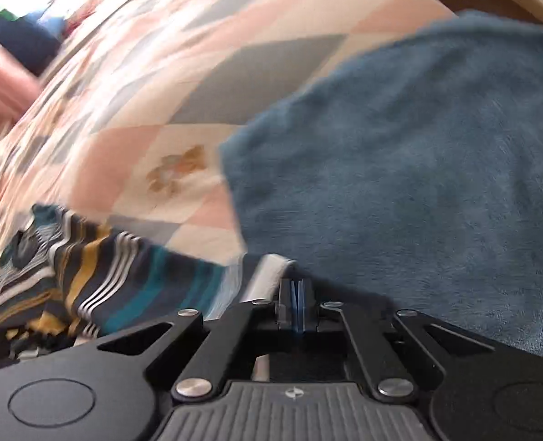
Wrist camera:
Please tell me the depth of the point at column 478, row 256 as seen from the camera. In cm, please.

14.8 cm, roughly.

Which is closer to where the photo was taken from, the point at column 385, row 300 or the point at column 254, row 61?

Looks like the point at column 385, row 300.

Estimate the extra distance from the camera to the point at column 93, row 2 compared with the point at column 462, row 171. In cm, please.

The gap is 158.1 cm.

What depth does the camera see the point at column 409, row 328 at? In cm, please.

7.8 cm, roughly.

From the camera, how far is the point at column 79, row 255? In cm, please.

Around 41.7 cm.

